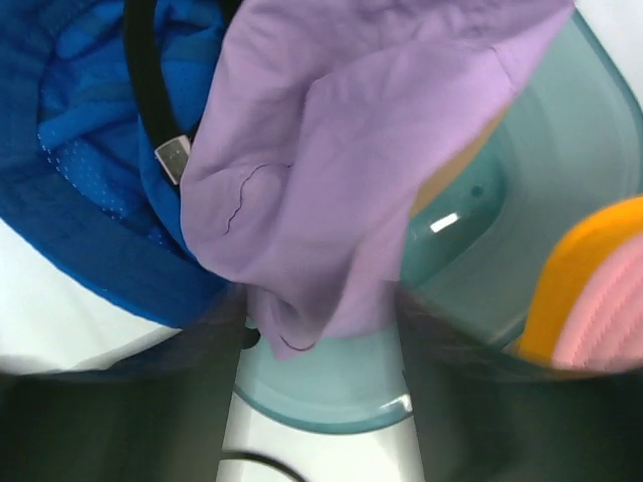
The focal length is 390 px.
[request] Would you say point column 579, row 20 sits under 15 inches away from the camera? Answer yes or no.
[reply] yes
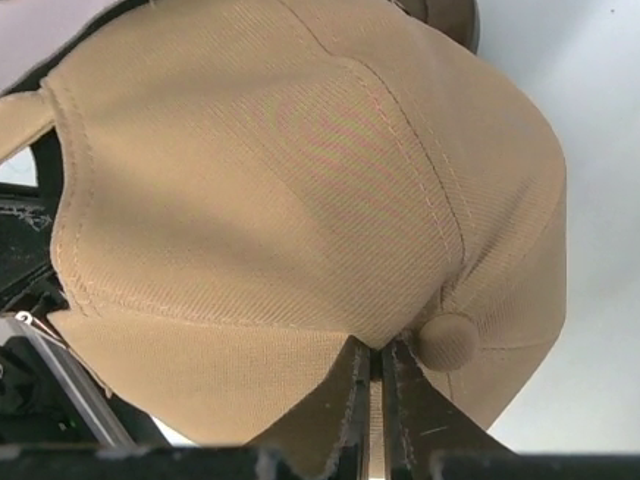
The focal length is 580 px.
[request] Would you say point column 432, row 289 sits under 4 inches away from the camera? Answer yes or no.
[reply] no
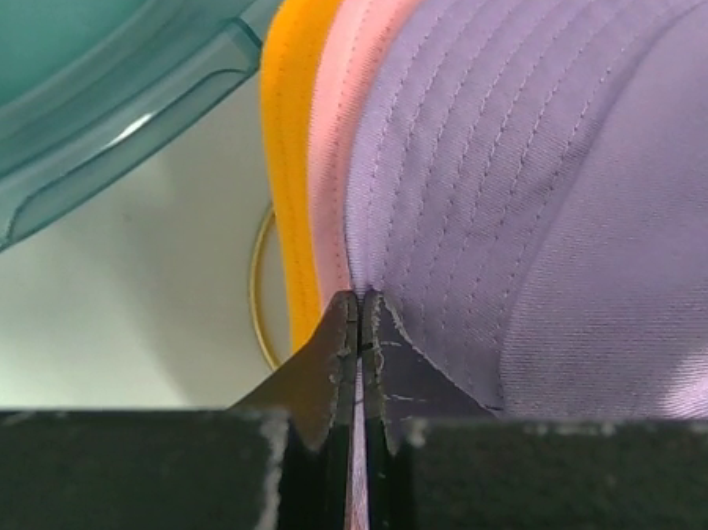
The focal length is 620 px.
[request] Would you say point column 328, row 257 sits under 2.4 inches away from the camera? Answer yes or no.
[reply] no
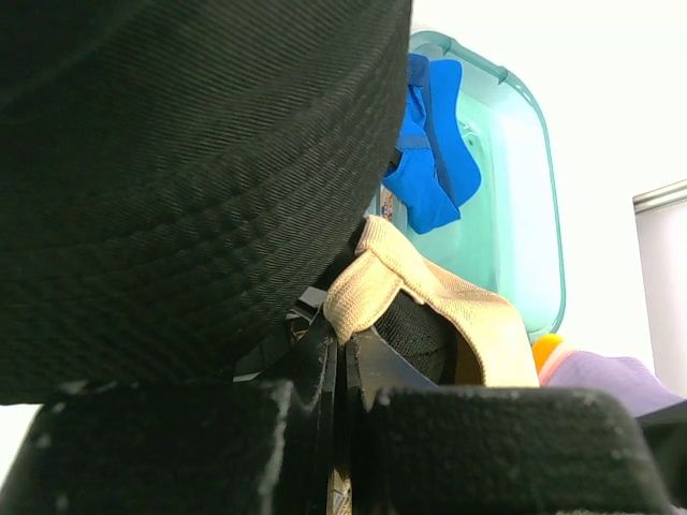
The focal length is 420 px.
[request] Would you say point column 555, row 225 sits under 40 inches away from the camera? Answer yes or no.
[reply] yes
